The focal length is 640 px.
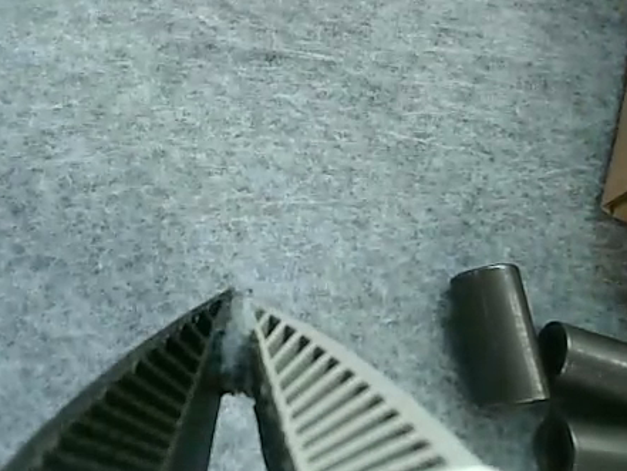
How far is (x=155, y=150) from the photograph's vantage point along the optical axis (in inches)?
6.77

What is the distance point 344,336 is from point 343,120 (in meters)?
0.06

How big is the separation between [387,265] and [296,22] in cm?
8.0

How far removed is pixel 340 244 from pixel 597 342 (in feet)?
0.22

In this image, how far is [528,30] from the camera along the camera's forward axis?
0.21 meters

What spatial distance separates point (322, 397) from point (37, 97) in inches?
4.81

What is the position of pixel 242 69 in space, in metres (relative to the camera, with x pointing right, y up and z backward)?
(-0.021, 0.049, -0.185)

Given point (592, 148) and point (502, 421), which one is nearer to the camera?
point (502, 421)

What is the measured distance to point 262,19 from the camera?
19.2 cm

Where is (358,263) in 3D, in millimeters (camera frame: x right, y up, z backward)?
(12, -8, -172)

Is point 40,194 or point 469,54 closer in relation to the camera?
point 40,194

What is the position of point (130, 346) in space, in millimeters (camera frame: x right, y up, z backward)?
(-44, -27, -155)

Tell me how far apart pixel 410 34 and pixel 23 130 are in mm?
117

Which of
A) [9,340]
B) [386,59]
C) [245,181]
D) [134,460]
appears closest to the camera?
[134,460]

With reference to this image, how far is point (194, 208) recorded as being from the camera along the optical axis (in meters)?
0.17

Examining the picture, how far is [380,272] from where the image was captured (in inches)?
6.80

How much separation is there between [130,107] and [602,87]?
0.14m

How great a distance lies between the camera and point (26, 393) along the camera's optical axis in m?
0.15

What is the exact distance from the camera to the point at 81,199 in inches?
6.45

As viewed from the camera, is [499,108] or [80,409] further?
[499,108]

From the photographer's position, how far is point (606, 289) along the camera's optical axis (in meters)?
0.18

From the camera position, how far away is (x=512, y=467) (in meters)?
0.16

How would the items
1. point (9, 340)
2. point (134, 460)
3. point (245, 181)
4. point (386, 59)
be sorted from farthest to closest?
point (386, 59) → point (245, 181) → point (9, 340) → point (134, 460)
